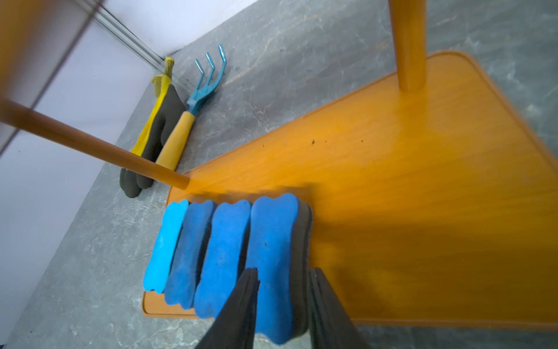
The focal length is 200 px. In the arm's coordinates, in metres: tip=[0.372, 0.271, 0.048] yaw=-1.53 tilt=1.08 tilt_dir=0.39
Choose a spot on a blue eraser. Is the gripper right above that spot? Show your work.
Blue eraser: at (157, 270)
Spot straight below the gripper: (289, 281)
Gap right in the image ~ -0.122 m
Gap up in the image ~ 0.007 m
Image right, in the arm's axes = (cos(yaw), sin(yaw)) = (cos(-1.53), sin(-1.53)) = (0.041, -0.999)
Image up, in the arm's axes = (-sin(yaw), cos(yaw)) = (0.999, 0.041)
Move = gap right * image right + gap up * image up = -0.122 * (0.041, -0.999) + 0.007 * (0.999, 0.041) = (0.002, 0.122) m
New position = tip + move = (0.372, 0.271) + (0.002, 0.122) = (0.374, 0.393) m
Length of the move = sqrt(0.002**2 + 0.122**2) = 0.122 m
Lined up (within 0.02 m)? 0.122 >= 0.02, so no
